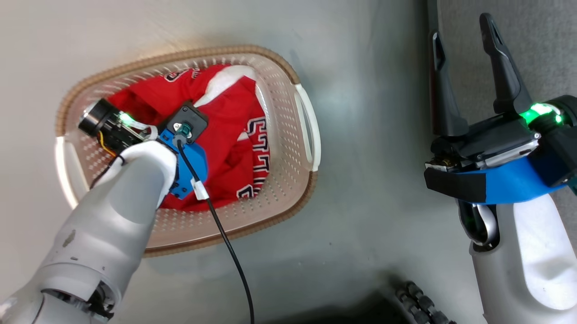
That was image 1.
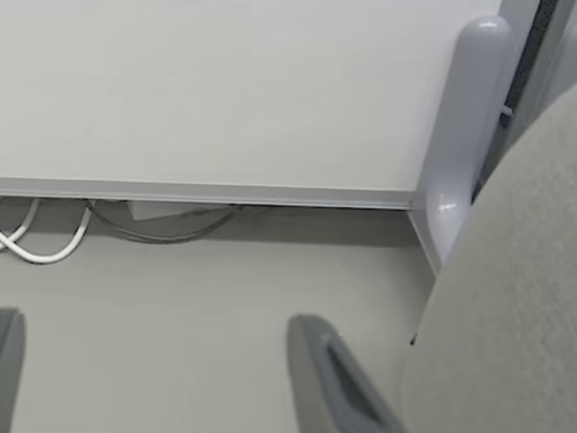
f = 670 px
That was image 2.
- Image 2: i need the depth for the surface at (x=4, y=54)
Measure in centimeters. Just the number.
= 54.1
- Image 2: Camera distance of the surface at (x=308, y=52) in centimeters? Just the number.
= 56.6
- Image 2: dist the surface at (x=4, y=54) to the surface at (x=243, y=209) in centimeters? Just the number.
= 30.2
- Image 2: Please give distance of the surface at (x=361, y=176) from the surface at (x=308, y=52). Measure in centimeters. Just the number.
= 13.2
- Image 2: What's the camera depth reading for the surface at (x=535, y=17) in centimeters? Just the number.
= 58.2
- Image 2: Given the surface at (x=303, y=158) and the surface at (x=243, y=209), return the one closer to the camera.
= surface at (x=303, y=158)
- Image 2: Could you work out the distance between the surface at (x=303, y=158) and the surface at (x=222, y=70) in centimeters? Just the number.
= 11.3
